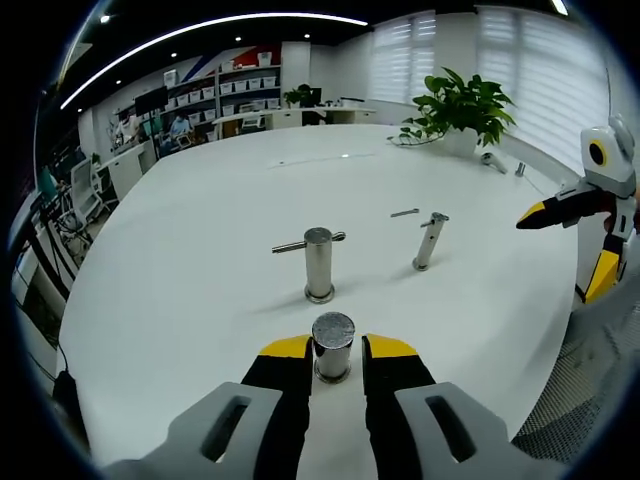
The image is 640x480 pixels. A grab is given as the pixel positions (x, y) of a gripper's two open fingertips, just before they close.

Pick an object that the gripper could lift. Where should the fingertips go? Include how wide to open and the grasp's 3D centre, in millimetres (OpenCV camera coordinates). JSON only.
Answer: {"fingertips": [[417, 229], [442, 255]], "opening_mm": 42, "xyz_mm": [93, -3, 193]}

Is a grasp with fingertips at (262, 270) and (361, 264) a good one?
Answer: Yes

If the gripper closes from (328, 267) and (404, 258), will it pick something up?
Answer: No

